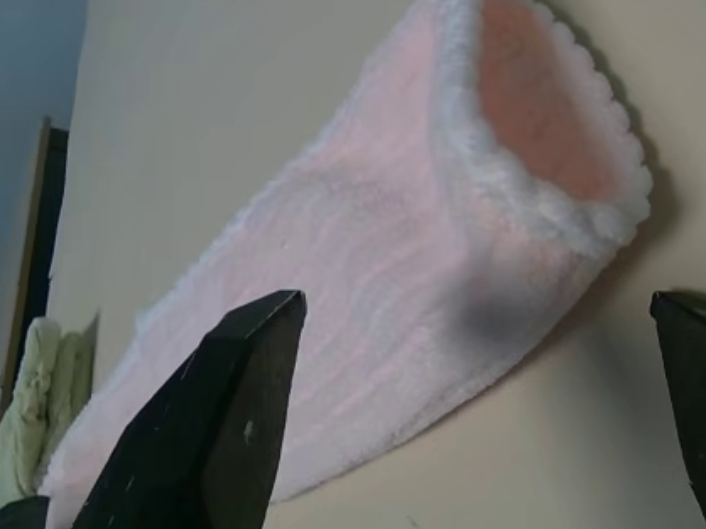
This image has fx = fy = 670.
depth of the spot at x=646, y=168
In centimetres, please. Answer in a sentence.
In camera coordinates, the spot at x=646, y=168 has a depth of 13.0 centimetres.
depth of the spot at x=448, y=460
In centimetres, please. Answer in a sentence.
In camera coordinates, the spot at x=448, y=460 has a depth of 16.6 centimetres.
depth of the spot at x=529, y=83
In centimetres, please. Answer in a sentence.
In camera coordinates, the spot at x=529, y=83 has a depth of 14.9 centimetres.
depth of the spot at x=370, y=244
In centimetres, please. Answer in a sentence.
In camera coordinates, the spot at x=370, y=244 has a depth of 19.3 centimetres.
